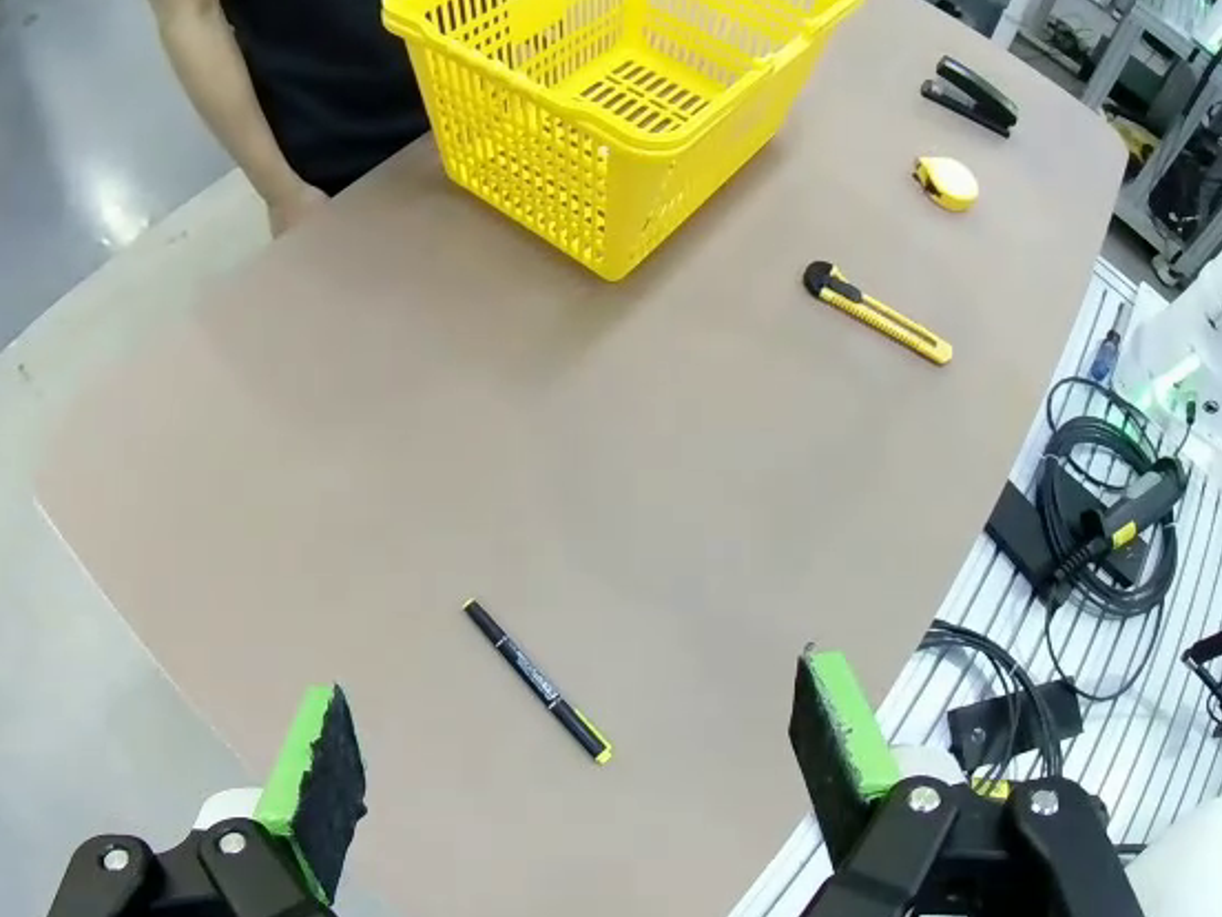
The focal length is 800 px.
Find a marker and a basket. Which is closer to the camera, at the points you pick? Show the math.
Marker: pixel (550, 694), depth ≈ 48.0 cm
Basket: pixel (607, 56), depth ≈ 75.9 cm
Depths: 48.0 < 75.9
Closer to the camera: marker
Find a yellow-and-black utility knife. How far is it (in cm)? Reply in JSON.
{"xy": [824, 280], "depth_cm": 63.5}
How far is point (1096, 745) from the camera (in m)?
0.598
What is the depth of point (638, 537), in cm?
53.9
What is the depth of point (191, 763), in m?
1.253
